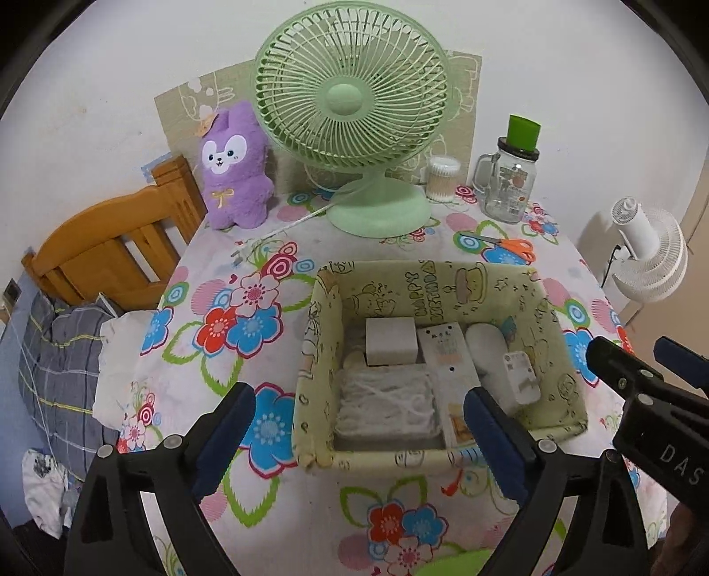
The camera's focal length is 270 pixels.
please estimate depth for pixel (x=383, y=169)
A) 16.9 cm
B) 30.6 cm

B) 30.6 cm

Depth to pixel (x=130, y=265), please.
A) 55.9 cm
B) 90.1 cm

A) 55.9 cm

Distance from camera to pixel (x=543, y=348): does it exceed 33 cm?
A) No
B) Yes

A) No

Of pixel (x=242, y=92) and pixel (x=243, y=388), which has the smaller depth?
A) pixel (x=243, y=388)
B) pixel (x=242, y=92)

A) pixel (x=243, y=388)

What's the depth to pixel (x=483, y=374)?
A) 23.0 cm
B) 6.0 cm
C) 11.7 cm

A) 23.0 cm

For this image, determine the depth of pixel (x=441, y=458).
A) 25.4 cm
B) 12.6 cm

B) 12.6 cm

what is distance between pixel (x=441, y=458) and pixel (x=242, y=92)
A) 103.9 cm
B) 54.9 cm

B) 54.9 cm

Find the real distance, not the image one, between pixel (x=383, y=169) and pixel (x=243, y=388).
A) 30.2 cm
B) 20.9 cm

A) 30.2 cm

